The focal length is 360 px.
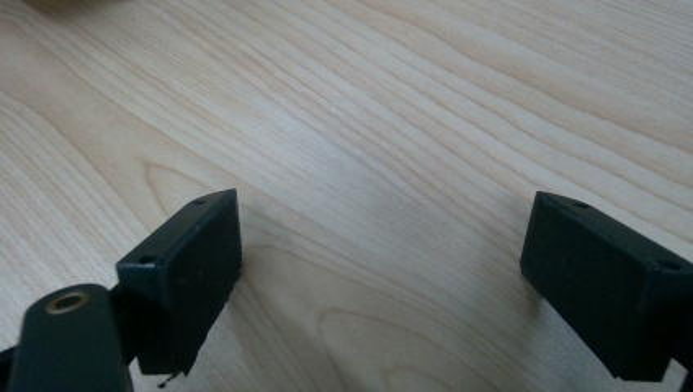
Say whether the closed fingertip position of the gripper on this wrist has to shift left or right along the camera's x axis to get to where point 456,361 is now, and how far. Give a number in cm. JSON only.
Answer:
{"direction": "right", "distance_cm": 2.1}

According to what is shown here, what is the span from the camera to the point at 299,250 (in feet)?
0.350

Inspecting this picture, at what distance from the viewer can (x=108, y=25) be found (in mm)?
151

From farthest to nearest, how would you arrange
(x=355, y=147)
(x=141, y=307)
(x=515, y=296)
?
1. (x=355, y=147)
2. (x=515, y=296)
3. (x=141, y=307)

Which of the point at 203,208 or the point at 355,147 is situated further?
the point at 355,147

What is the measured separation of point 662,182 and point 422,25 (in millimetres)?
105

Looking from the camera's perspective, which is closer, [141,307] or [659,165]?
[141,307]

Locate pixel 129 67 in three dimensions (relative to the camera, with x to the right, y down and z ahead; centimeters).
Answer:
(-8.6, -5.1, 14.0)

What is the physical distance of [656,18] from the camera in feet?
0.496

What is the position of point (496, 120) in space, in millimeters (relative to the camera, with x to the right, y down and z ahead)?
(54, -27, 128)

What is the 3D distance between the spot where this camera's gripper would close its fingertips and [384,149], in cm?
2.5

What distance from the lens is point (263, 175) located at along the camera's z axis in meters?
0.118

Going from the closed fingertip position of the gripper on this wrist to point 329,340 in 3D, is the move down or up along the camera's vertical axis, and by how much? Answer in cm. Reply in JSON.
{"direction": "down", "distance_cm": 3.3}

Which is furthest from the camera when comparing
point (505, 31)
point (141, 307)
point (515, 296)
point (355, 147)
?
point (505, 31)

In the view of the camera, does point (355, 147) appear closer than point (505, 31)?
Yes

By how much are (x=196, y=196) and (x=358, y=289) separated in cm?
6.0

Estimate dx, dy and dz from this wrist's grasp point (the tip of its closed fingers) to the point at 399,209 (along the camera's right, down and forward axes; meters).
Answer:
(0.008, -0.002, 0.000)

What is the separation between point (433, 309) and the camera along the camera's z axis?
0.326 ft

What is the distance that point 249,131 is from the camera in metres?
0.126

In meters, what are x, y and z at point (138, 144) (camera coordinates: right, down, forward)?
(-0.073, -0.018, 0.124)

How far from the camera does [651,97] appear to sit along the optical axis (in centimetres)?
13.3

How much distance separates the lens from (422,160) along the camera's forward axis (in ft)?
0.395

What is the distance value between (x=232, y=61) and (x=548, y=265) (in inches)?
5.12

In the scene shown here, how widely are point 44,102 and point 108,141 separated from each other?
0.034m

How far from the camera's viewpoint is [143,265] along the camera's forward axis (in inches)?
2.35

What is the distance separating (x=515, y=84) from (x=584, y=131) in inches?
1.17
